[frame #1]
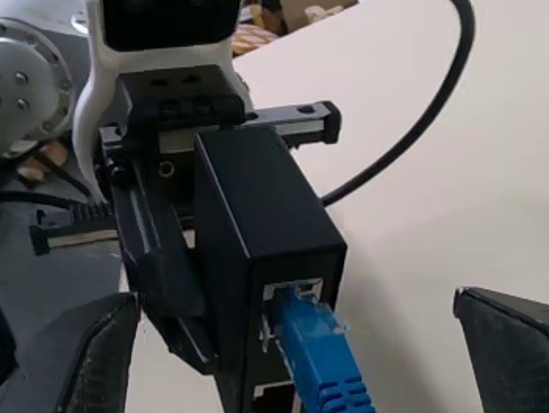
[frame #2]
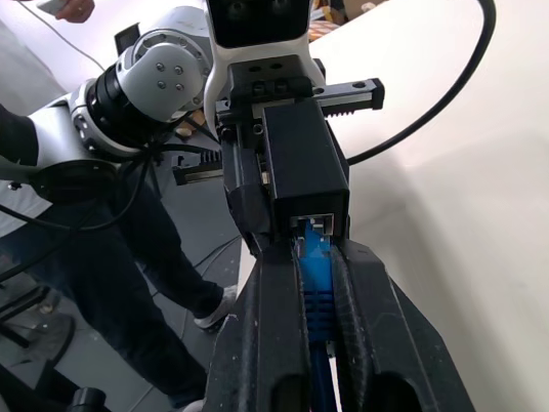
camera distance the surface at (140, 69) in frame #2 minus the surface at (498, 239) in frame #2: 40 millimetres
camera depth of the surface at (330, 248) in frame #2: 93 millimetres
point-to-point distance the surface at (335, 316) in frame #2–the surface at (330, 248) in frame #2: 18 millimetres
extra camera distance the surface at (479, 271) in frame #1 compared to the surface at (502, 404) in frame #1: 177 millimetres
